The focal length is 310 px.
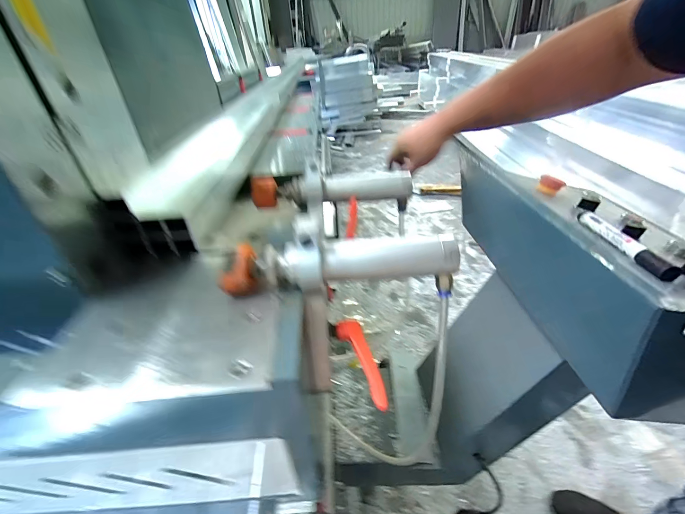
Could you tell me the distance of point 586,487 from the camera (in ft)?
2.93

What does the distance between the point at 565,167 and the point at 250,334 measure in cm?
246.4

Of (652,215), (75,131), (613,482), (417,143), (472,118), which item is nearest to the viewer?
(75,131)

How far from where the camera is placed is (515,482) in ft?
3.01

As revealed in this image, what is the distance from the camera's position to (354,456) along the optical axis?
571mm

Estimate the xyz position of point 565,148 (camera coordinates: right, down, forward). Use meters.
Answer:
(1.445, -0.705, 1.997)

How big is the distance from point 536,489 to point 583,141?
2.05m

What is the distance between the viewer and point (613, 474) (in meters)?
0.91

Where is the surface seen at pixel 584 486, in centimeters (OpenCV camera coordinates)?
(70.2, 66.6, 89.4)

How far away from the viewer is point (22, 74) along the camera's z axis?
23.6cm

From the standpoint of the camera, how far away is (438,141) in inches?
19.41

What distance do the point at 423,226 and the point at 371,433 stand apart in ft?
6.19

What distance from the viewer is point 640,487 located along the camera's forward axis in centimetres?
87.3

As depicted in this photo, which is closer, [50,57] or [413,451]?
[50,57]

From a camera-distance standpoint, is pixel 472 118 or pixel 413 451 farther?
pixel 413 451

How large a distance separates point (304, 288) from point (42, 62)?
28.1 cm

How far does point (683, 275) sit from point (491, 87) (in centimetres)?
30.7

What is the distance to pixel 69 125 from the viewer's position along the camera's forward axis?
0.27m

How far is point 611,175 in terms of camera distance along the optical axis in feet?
6.75

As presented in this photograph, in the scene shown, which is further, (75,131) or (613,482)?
(613,482)

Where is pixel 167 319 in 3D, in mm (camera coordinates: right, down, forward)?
(-151, 54, 264)

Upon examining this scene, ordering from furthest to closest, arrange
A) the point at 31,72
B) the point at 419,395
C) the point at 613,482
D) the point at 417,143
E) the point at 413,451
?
1. the point at 613,482
2. the point at 419,395
3. the point at 413,451
4. the point at 417,143
5. the point at 31,72

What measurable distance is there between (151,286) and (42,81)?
0.19 metres
